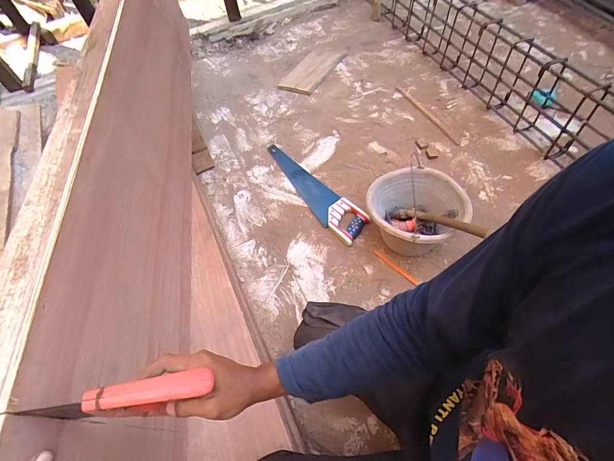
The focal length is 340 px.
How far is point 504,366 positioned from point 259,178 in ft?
3.527

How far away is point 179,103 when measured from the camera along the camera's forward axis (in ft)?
3.963

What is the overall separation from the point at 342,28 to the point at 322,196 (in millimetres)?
1123

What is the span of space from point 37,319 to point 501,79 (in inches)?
56.78

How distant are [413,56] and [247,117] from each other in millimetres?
813

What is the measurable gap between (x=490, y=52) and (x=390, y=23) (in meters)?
0.608

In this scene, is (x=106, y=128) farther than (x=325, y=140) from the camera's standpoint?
No

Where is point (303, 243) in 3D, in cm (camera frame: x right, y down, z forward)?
(-1.2, 4.2, 107.2)

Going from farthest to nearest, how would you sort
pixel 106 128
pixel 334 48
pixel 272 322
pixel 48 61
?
1. pixel 48 61
2. pixel 334 48
3. pixel 272 322
4. pixel 106 128

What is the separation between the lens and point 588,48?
1.414 meters

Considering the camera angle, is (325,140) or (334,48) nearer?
(325,140)

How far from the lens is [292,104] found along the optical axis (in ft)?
4.922

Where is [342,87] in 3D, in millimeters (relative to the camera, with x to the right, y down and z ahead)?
(157, -631, 1496)

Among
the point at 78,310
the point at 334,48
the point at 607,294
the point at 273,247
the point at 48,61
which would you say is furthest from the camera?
the point at 48,61

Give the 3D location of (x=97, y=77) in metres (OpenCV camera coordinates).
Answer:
(-0.417, -0.303, 0.674)

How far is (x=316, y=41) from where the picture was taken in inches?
67.83

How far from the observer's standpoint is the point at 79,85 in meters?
0.669

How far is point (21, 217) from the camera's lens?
48.2cm

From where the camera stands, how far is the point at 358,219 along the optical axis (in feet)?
3.453

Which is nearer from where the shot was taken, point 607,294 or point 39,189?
point 607,294

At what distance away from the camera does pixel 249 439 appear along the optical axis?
663mm

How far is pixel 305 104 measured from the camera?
1.475 meters

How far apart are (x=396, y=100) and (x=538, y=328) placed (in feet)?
4.207
